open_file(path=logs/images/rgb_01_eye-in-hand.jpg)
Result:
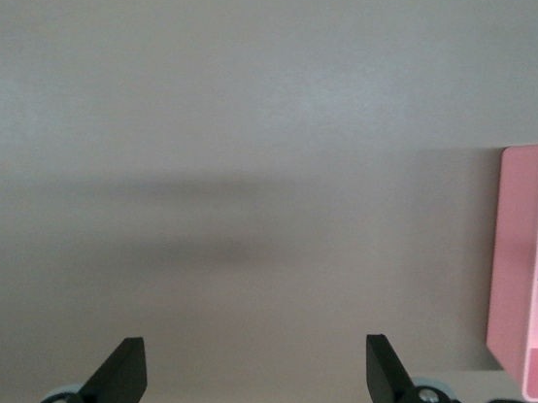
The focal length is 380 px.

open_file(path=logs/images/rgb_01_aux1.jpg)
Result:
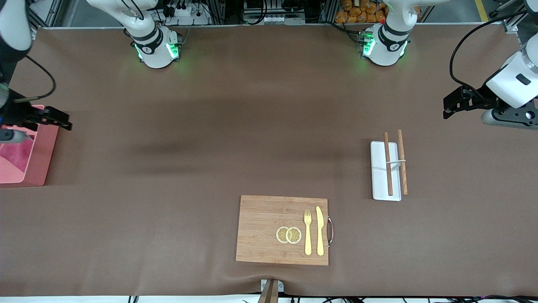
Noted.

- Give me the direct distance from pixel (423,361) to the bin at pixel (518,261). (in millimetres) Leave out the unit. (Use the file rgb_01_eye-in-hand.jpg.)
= 206
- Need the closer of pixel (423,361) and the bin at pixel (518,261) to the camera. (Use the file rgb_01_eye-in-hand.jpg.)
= bin at pixel (518,261)
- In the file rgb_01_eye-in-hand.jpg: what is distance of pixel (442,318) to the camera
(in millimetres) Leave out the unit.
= 538
